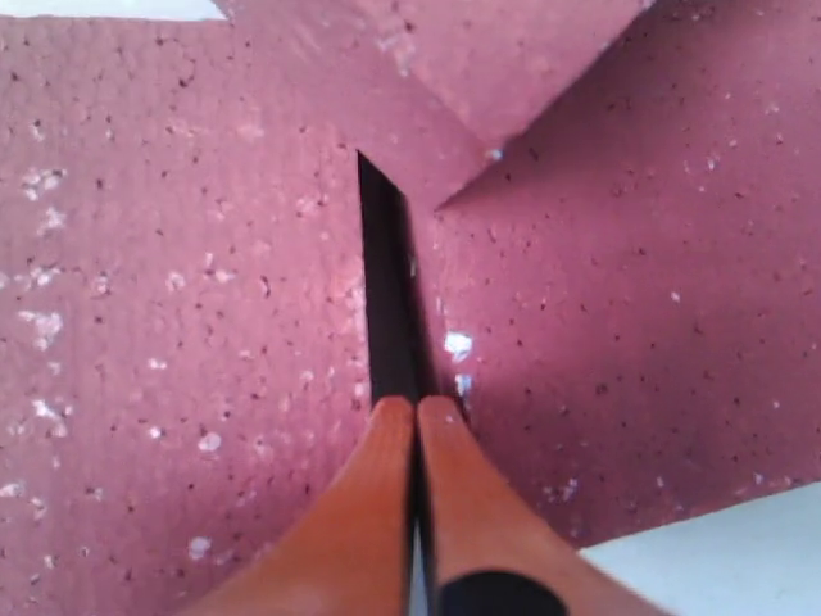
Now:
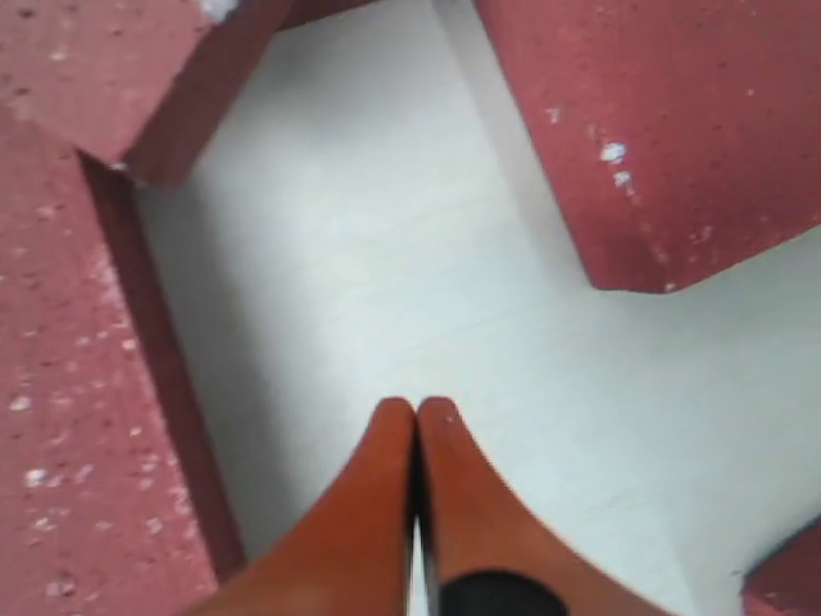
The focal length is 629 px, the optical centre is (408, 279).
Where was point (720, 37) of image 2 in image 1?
out of view
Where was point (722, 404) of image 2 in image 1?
out of view
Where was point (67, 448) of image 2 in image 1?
[258, 511]
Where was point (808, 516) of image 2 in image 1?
out of view
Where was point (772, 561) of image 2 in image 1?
out of view
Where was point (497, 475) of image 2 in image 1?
on the gripper
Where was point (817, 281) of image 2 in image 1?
out of view
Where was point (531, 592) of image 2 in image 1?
on the gripper
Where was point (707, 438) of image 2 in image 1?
out of view
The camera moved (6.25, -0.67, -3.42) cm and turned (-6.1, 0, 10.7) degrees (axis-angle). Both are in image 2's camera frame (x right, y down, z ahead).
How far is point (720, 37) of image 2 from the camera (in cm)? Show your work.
In image 1: out of view, so can't triangulate
Depth ≈ 18.5 cm
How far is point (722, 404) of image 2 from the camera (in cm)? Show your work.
In image 1: out of view, so can't triangulate
Depth ≈ 24.7 cm
